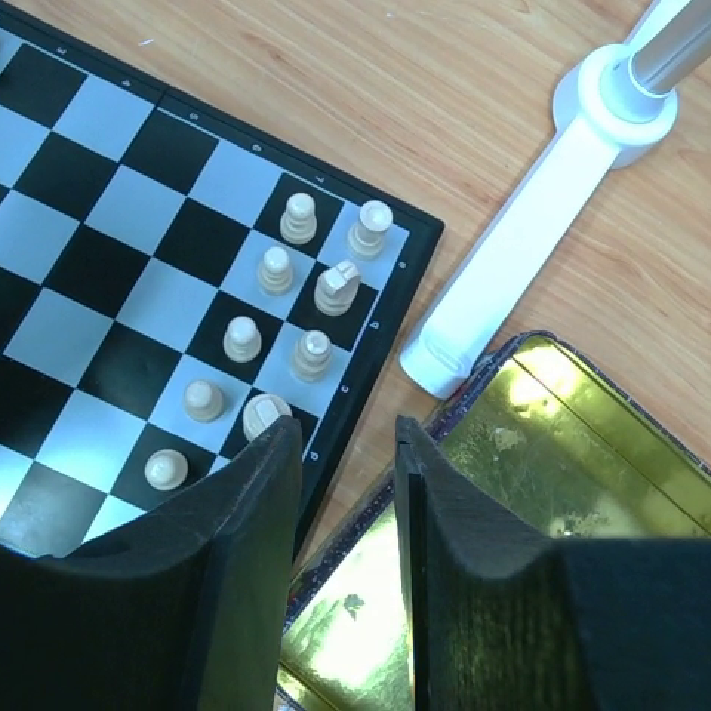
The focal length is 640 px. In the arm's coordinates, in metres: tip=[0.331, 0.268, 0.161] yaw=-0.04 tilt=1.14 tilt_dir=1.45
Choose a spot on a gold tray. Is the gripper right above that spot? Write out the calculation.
Gold tray: pixel (541, 428)
Spot straight below the gripper: (303, 474)
Gap right in the image ≈ 0.111 m
Gap up in the image ≈ 0.024 m
Image right, in the arm's axes = (cos(yaw), sin(yaw)) = (cos(-0.04), sin(-0.04)) = (0.999, -0.040)
Image up, in the arm's axes = (-sin(yaw), cos(yaw)) = (0.040, 0.999)
Move = gap right × image right + gap up × image up = 0.111 × (0.999, -0.040) + 0.024 × (0.040, 0.999) = (0.112, 0.020) m
Goal = tip + move = (0.331, 0.268) + (0.112, 0.020) = (0.443, 0.288) m
Length of the move = √(0.112² + 0.020²) = 0.114 m
Lined up (within 0.02 m)? 0.114 ≥ 0.02, so no
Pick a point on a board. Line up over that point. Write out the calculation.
Board: pixel (34, 296)
Spot straight below the gripper: (303, 474)
Gap right in the image ≈ -0.113 m
Gap up in the image ≈ 0.069 m
Image right, in the arm's axes = (cos(yaw), sin(yaw)) = (cos(-0.04), sin(-0.04)) = (0.999, -0.040)
Image up, in the arm's axes = (-sin(yaw), cos(yaw)) = (0.040, 0.999)
Move = gap right × image right + gap up × image up = -0.113 × (0.999, -0.040) + 0.069 × (0.040, 0.999) = (-0.110, 0.073) m
Goal = tip + move = (0.331, 0.268) + (-0.110, 0.073) = (0.221, 0.341) m
Length of the move = √((-0.110)² + 0.073²) = 0.132 m
Lined up already (within 0.02 m)? 0.132 ≥ 0.02, so no
